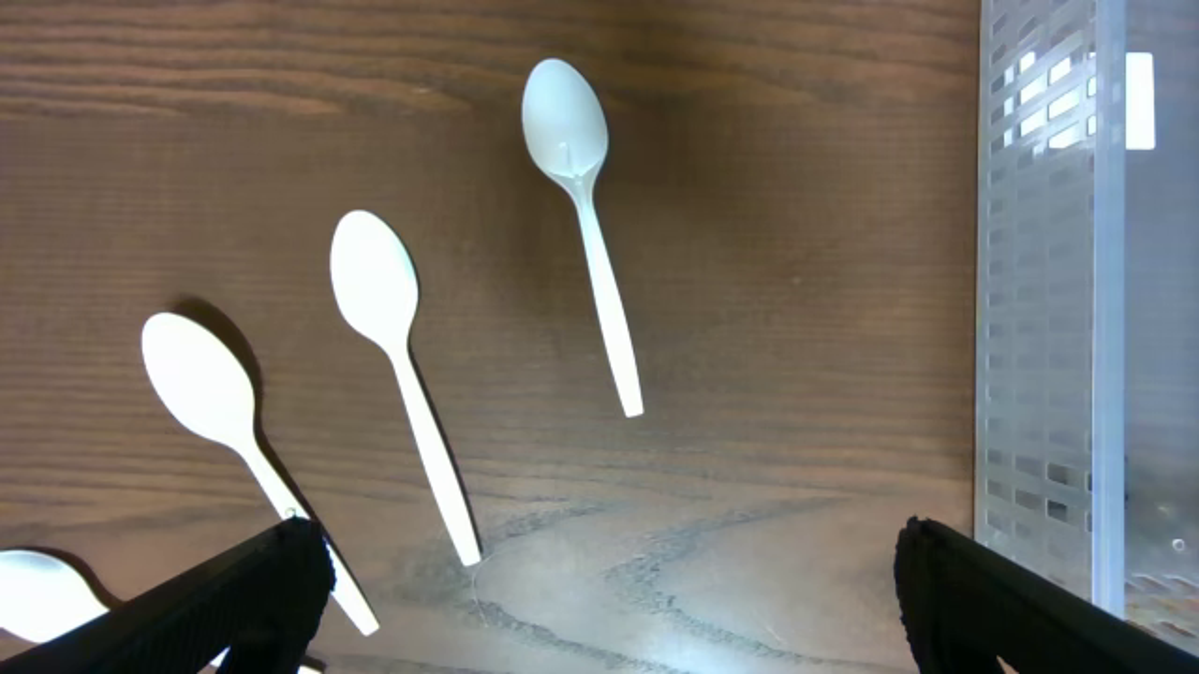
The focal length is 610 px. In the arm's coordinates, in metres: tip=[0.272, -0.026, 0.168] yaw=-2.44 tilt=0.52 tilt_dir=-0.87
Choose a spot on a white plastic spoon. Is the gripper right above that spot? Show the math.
White plastic spoon: at (197, 375)
Spot straight below the gripper: (599, 439)
Offset right in the image ≈ -0.179 m
Offset up in the image ≈ 0.025 m
Image right, in the arm's axes = (cos(yaw), sin(yaw)) = (cos(-2.44), sin(-2.44)) = (-0.764, -0.645)
Image up, in the arm's axes = (-sin(yaw), cos(yaw)) = (0.645, -0.764)
Move = offset right * image right + offset up * image up = -0.179 * (-0.764, -0.645) + 0.025 * (0.645, -0.764) = (0.153, 0.096) m
Target = tip + move = (0.272, -0.026) + (0.153, 0.096) = (0.425, 0.070) m
Length of the move = sqrt(0.153^2 + 0.096^2) = 0.181 m
Lined up (within 0.02 m)? 0.181 >= 0.02, so no
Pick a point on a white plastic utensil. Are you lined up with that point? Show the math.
White plastic utensil: at (564, 122)
Spot straight below the gripper: (599, 439)
Offset right in the image ≈ -0.018 m
Offset up in the image ≈ 0.143 m
Image right, in the arm's axes = (cos(yaw), sin(yaw)) = (cos(-2.44), sin(-2.44)) = (-0.764, -0.645)
Image up, in the arm's axes = (-sin(yaw), cos(yaw)) = (0.645, -0.764)
Move = offset right * image right + offset up * image up = -0.018 * (-0.764, -0.645) + 0.143 * (0.645, -0.764) = (0.106, -0.098) m
Target = tip + move = (0.272, -0.026) + (0.106, -0.098) = (0.378, -0.124) m
Length of the move = sqrt(0.106^2 + (-0.098)^2) = 0.144 m
Lined up (within 0.02 m)? 0.144 >= 0.02, so no
